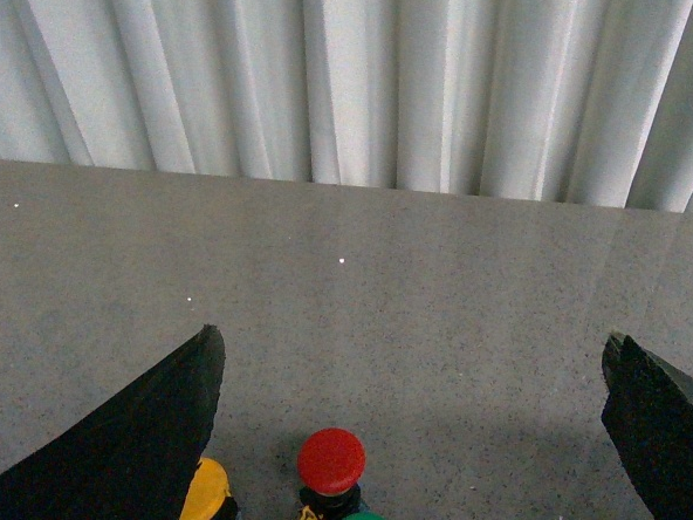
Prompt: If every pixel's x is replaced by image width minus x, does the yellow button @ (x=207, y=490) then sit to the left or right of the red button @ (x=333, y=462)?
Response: right

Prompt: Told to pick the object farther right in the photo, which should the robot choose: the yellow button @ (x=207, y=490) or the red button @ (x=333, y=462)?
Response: the red button

